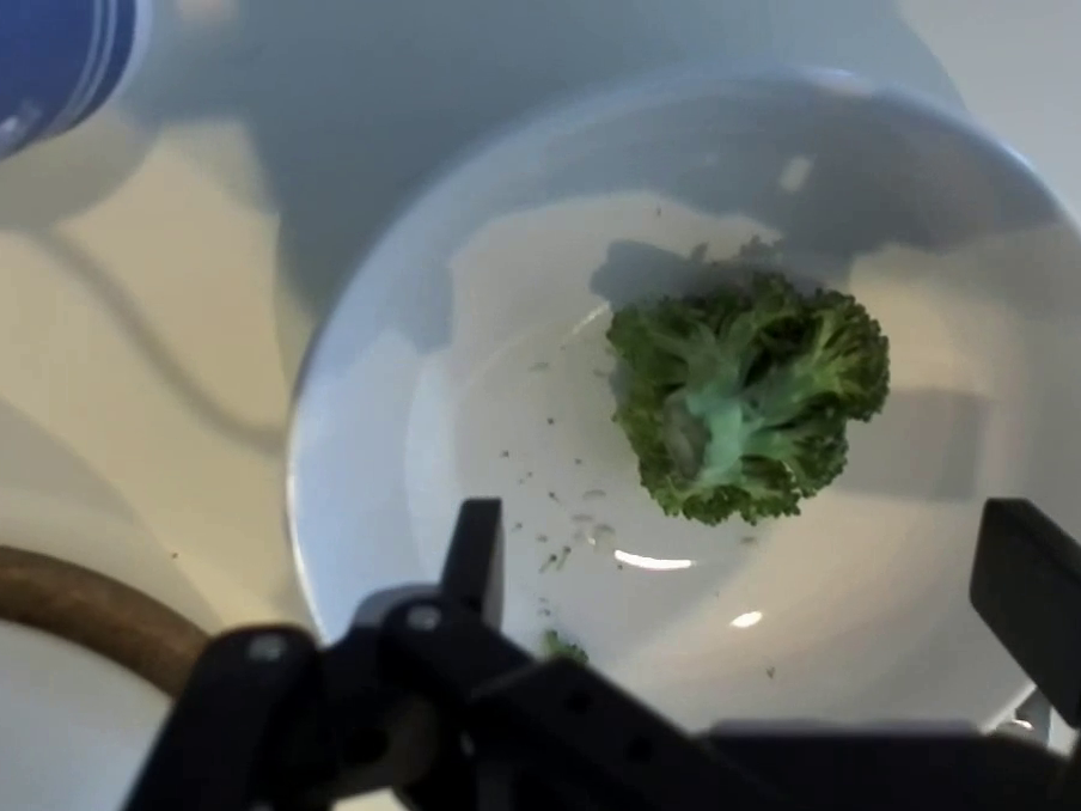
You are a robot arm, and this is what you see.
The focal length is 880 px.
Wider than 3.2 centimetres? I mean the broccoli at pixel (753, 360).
Yep
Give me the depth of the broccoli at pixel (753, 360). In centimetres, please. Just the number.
20.2
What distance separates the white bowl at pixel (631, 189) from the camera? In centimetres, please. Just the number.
19.8
